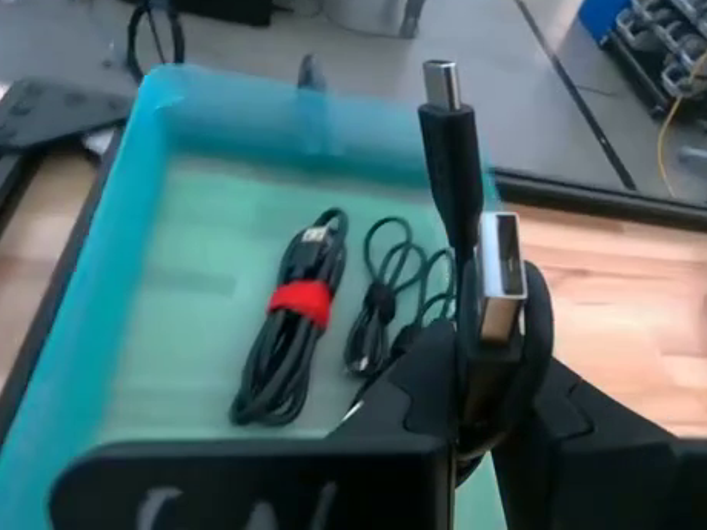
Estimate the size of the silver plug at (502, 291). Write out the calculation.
Physical size ≈ 1.8 cm
Edges: (501, 212), (504, 341)
Apparent size = √((504 - 501)² + (341 - 212)²) = 129 px
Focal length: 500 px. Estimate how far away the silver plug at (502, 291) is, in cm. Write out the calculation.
Depth = focal length · physical size / apparent size = 500 · 1.8 / 129 = 7.0 cm
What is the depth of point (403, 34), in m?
2.577
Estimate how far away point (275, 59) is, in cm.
205.2
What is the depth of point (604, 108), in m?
2.757
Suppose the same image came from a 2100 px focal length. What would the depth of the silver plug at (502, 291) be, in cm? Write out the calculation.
Depth = focal length · physical size / apparent size = 2100 · 1.8 / 129 = 29.3 cm
